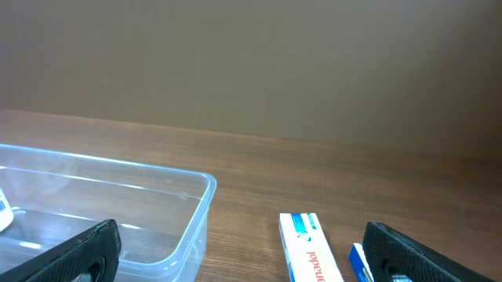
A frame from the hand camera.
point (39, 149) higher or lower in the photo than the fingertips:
Higher
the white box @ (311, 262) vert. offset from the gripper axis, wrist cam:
Down by 0.172 meters
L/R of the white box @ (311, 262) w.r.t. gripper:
Right
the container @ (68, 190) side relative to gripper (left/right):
Left
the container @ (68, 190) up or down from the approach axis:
Down
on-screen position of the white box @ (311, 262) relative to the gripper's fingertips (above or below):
Below
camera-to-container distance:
0.329 meters
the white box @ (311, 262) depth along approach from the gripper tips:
0.131 meters
